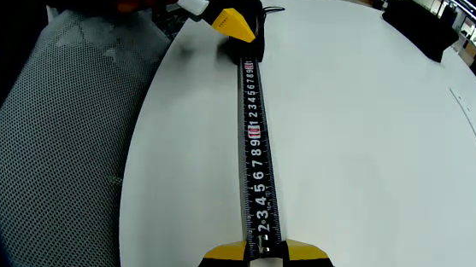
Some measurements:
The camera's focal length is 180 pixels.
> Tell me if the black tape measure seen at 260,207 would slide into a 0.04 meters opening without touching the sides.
yes
